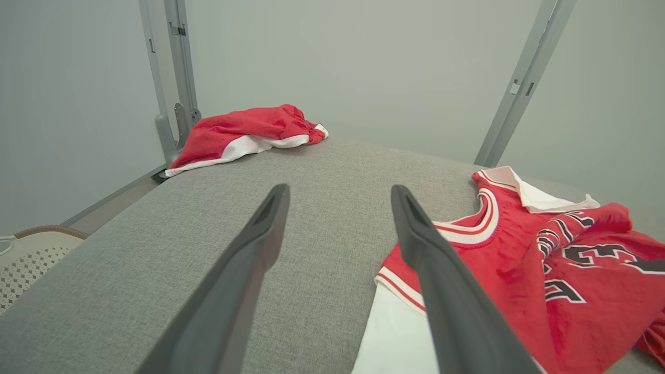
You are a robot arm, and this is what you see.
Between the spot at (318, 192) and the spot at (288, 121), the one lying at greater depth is the spot at (288, 121).
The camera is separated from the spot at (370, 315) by 199 mm.
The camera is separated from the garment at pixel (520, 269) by 237 mm.
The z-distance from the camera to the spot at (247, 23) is 674 mm.
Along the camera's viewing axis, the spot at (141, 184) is 715 mm out.
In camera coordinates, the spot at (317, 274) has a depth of 222 mm.
